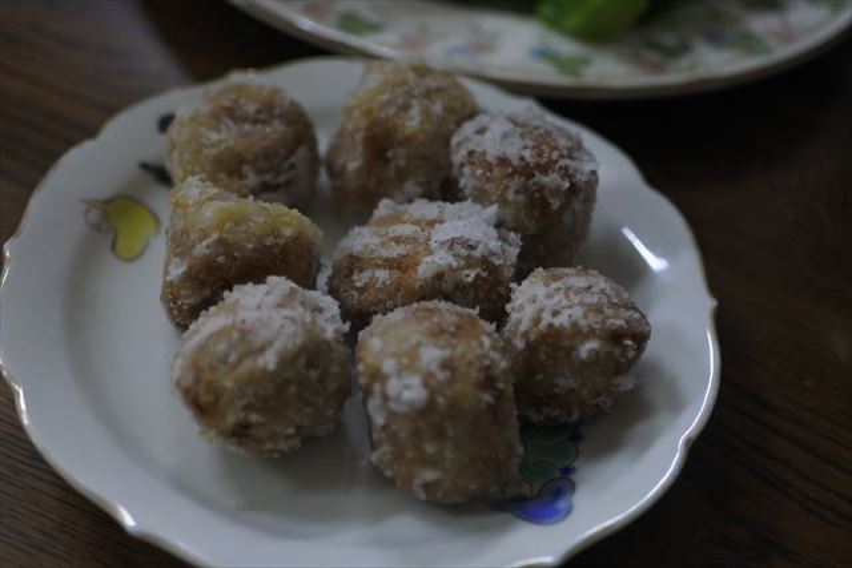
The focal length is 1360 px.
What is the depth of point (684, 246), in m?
0.351
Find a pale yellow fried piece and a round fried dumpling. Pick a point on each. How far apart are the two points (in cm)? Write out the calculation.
Pale yellow fried piece: pixel (396, 136), depth ≈ 34.2 cm
Round fried dumpling: pixel (438, 401), depth ≈ 28.0 cm
Gap across the image ≈ 6.2 cm
Depth gap = 34.2 - 28.0 = 6.2 cm
Total distance = sqrt(gap across the image^2 + depth gap^2) = sqrt(6.2^2 + 6.2^2) = 8.8 cm
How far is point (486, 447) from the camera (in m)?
0.285
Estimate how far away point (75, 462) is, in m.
0.289
